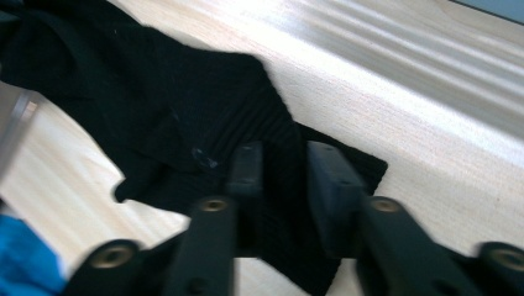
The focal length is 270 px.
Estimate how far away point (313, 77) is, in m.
0.144
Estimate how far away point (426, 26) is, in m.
0.130
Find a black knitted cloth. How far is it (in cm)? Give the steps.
Location: (169, 101)
Edges: (137, 200), (208, 52)
Apparent span = √((208 - 137)² + (200 - 52)²) = 164 px
True span ≈ 9.8 cm
Depth = focal length × true span / apparent span = 270 × 9.8 / 164 = 16.1 cm
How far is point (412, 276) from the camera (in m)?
0.047
